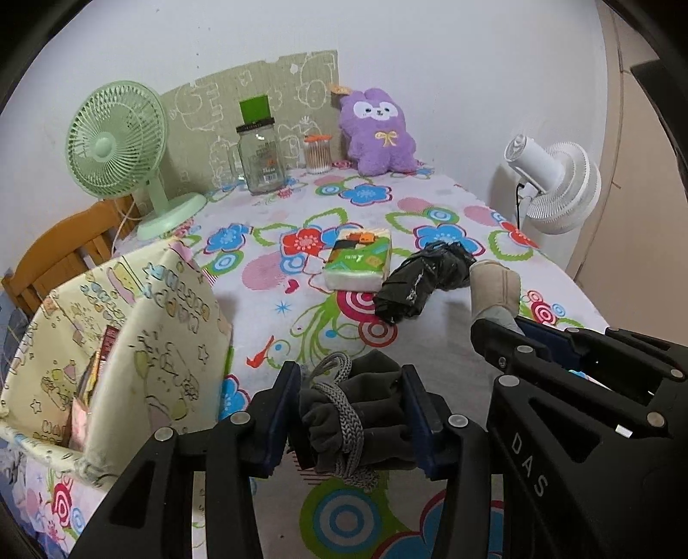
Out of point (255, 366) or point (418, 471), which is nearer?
point (418, 471)

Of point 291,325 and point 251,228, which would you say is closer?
point 291,325

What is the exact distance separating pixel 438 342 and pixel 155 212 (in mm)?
591

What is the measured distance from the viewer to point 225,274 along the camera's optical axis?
26.9 centimetres

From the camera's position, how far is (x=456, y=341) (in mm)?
182

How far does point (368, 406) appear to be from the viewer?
0.306 ft

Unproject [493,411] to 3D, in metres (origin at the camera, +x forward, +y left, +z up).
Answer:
(0.066, -0.044, -0.034)

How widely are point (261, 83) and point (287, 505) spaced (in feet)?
2.135

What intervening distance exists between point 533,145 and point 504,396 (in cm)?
66.2

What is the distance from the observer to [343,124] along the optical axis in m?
0.438

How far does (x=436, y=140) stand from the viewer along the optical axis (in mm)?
551

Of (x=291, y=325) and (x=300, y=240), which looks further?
(x=300, y=240)

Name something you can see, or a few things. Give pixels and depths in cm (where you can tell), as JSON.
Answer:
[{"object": "wooden chair", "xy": [65, 254]}, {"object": "white fan", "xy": [555, 181], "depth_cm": 45.5}, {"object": "glass jar", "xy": [260, 159]}, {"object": "purple plush", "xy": [379, 133], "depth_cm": 41.4}, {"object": "grey drawstring pouch", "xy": [357, 419], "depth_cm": 8.6}, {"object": "green fan", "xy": [121, 146]}]

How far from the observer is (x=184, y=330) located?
5.12 inches

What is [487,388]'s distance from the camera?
15.2cm

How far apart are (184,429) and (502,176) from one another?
89.5 cm

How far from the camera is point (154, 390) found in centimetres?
9.2

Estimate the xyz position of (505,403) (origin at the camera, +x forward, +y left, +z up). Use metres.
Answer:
(0.060, -0.044, -0.029)
